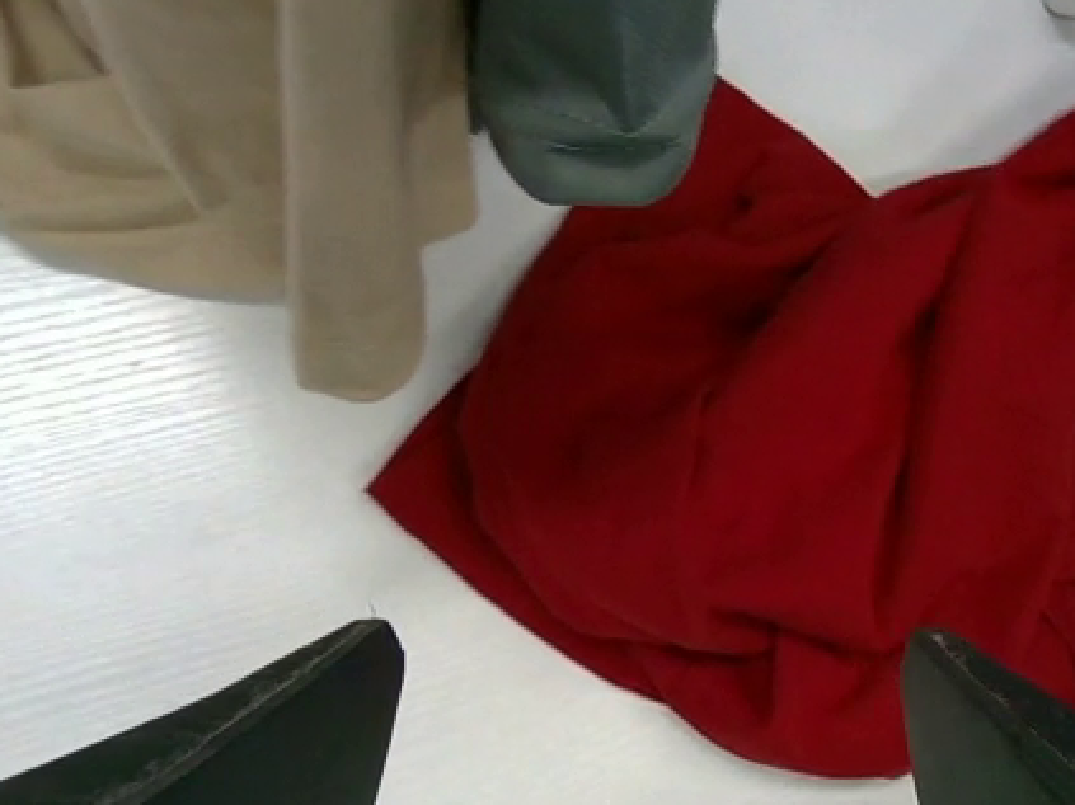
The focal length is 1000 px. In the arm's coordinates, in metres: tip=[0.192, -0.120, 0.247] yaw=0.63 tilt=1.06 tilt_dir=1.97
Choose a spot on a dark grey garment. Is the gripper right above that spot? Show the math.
Dark grey garment: at (593, 34)
Going straight down, the gripper lands at: (425, 653)
Gap right in the image ≈ -0.008 m (measured in the arm's xy plane; from this camera angle, the point appears right of the landing spot)
Gap up in the image ≈ 0.099 m
Image right, in the arm's axes = (cos(yaw), sin(yaw)) = (cos(0.63), sin(0.63)) = (0.808, 0.589)
Image up, in the arm's axes = (-sin(yaw), cos(yaw)) = (-0.589, 0.808)
Move = gap right × image right + gap up × image up = -0.008 × (0.808, 0.589) + 0.099 × (-0.589, 0.808) = (-0.065, 0.075) m
Goal = tip + move = (0.192, -0.120) + (-0.065, 0.075) = (0.127, -0.045) m
Distance to move = √((-0.065)² + 0.075²) = 0.099 m
Lined up (within 0.02 m)? 0.099 ≥ 0.02, so no
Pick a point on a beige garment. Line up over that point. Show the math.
Beige garment: at (191, 97)
Going straight down, the gripper lands at: (425, 653)
Gap right in the image ≈ -0.078 m
Gap up in the image ≈ 0.135 m
Image right, in the arm's axes = (cos(yaw), sin(yaw)) = (cos(0.63), sin(0.63)) = (0.808, 0.589)
Image up, in the arm's axes = (-sin(yaw), cos(yaw)) = (-0.589, 0.808)
Move = gap right × image right + gap up × image up = -0.078 × (0.808, 0.589) + 0.135 × (-0.589, 0.808) = (-0.143, 0.063) m
Goal = tip + move = (0.192, -0.120) + (-0.143, 0.063) = (0.049, -0.057) m
Distance to move = √((-0.143)² + 0.063²) = 0.156 m
Lined up before moving (within 0.02 m)? 0.156 ≥ 0.02, so no
